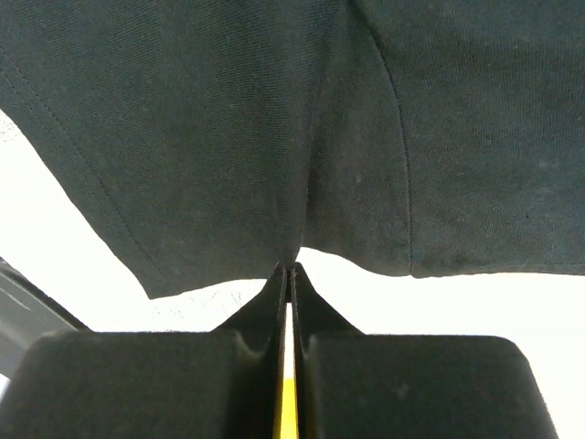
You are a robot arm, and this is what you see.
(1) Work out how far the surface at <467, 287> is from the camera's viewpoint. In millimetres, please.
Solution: 162 mm
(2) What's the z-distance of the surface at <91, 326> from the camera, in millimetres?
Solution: 229 mm
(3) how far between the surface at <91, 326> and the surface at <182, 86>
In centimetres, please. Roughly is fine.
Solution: 18 cm
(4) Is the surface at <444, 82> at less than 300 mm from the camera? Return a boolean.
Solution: True
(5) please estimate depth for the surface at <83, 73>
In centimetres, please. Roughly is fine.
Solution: 12 cm
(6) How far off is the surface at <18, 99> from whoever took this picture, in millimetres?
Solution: 133 mm
